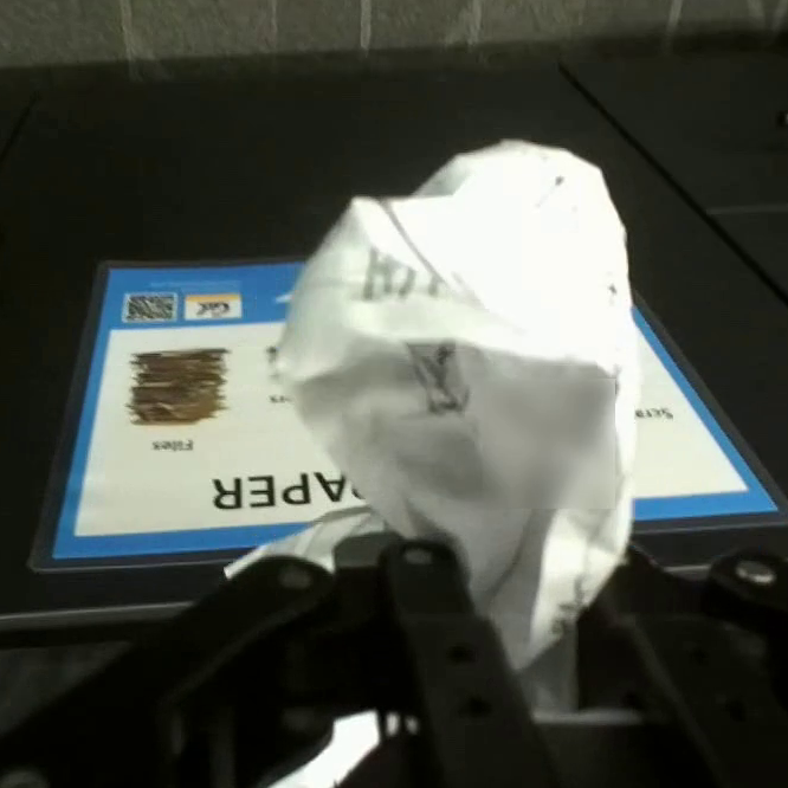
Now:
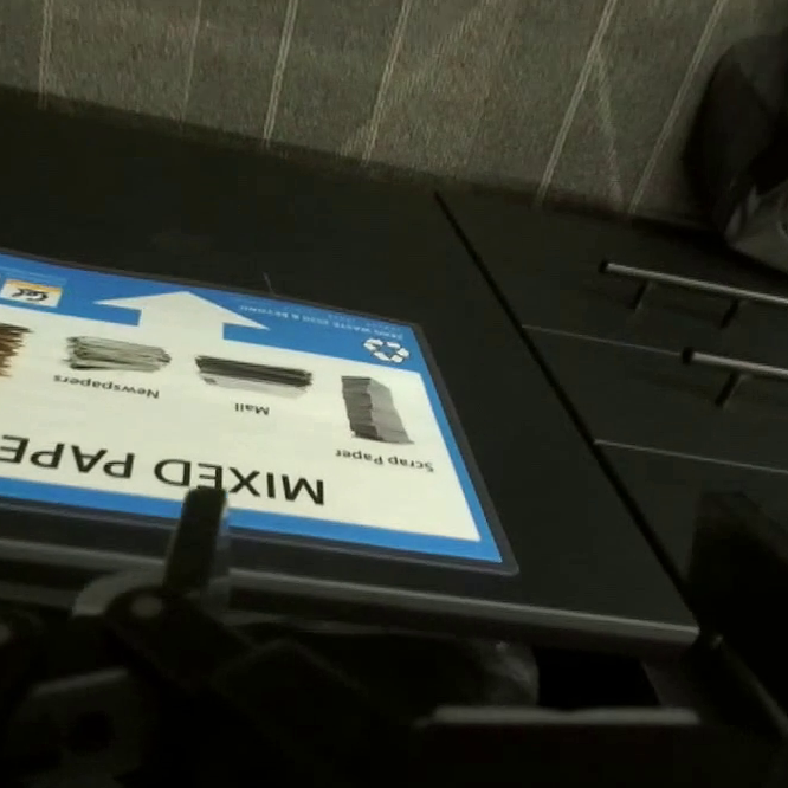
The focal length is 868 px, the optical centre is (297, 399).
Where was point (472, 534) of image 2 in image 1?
[736, 483]
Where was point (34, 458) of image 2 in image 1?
[286, 496]
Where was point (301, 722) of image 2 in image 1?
on the gripper
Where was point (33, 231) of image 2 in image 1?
[188, 233]
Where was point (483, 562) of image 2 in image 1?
[757, 515]
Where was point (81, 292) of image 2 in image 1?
[258, 293]
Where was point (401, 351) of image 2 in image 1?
hidden
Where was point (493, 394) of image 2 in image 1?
[704, 307]
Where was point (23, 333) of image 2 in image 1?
[222, 355]
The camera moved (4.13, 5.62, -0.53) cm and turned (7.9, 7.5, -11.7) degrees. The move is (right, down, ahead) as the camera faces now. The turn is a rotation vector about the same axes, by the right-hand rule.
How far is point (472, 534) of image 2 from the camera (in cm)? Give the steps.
In image 1: (736, 483)
Lens distortion: small
Corrected for the turn = (736, 483) rotated by (-7.9, -7.5, 11.7) degrees = (575, 672)
Shift in y = 672 - 534 = 138 px
Pixels from centre = 672 - 399 = 273 px
Depth = (focal length · move down - pixels from centre · move ahead) / shift = (868 · 5.62 - 273 · (-0.53)) / 138 = (4878.16 - (-144.69)) / 138 = 5022.85 / 138 = 36.4 cm
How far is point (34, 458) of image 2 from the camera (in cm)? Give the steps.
In image 1: (286, 496)
Lens distortion: small
Corrected for the turn = (286, 496) rotated by (-7.9, -7.5, 11.7) degrees = (138, 605)
Shift in y = 605 - 458 = 147 px
Pixels from centre = 605 - 399 = 206 px
Depth = (focal length · move down - pixels from centre · move ahead) / shift = (868 · 5.62 - 206 · (-0.53)) / 147 = (4878.16 - (-109.18)) / 147 = 4987.34 / 147 = 33.9 cm
